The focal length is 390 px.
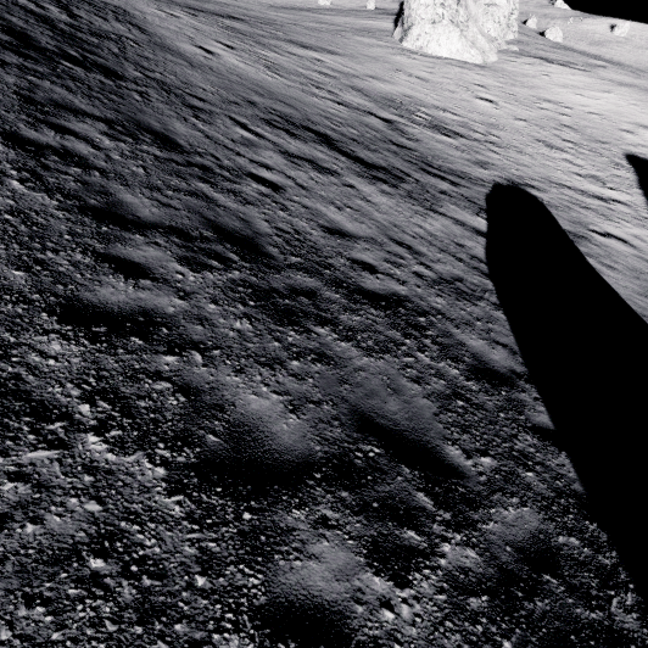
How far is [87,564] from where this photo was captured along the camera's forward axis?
90.1 inches

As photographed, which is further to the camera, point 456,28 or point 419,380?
point 456,28

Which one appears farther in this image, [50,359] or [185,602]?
[50,359]

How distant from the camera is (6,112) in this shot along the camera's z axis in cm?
647

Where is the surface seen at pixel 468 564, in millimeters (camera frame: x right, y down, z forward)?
(1212, 2022, 3231)

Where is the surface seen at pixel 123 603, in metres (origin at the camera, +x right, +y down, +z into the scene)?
(-1.16, 1.62, 2.21)

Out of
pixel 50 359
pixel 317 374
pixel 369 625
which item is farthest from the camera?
pixel 317 374

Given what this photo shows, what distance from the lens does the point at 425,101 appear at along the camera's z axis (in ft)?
74.6

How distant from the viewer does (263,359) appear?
4246mm

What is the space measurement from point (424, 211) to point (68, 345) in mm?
9969

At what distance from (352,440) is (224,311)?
215cm

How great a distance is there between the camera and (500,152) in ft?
64.6

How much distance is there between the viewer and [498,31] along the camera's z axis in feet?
124

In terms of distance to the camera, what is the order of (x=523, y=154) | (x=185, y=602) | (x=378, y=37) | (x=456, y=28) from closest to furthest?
(x=185, y=602), (x=523, y=154), (x=456, y=28), (x=378, y=37)

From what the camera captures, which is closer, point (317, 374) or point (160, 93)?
point (317, 374)

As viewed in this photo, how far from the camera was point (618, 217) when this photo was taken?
690 inches

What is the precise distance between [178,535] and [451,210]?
11888 millimetres

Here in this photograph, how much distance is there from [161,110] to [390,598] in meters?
11.0

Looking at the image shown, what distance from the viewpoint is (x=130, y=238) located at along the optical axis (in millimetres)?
5122

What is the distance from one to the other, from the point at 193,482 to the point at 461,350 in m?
4.56

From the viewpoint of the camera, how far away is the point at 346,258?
731 centimetres

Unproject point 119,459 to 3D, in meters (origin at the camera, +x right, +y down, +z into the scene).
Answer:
(-1.50, 1.00, 2.84)

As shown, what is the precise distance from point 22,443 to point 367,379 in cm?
329
